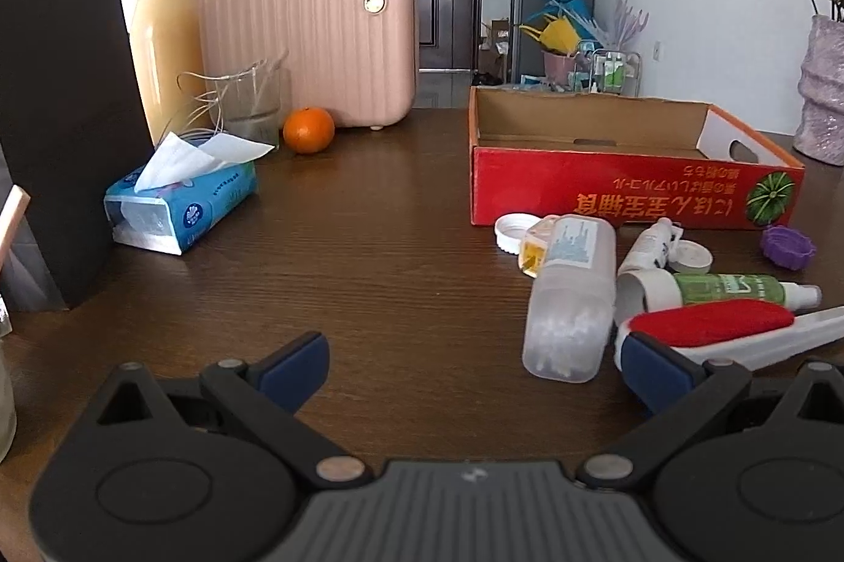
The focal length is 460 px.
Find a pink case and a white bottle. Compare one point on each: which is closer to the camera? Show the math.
Pink case: pixel (307, 6), depth ≈ 50.5 cm
White bottle: pixel (573, 294), depth ≈ 21.6 cm
Comparison: 21.6 < 50.5
Closer: white bottle
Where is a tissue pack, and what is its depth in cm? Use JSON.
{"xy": [167, 219], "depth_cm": 31.5}
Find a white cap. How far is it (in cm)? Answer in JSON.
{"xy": [689, 258], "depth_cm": 33.7}
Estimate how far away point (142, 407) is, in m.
0.07
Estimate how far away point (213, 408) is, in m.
0.08
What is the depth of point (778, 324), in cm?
21.4
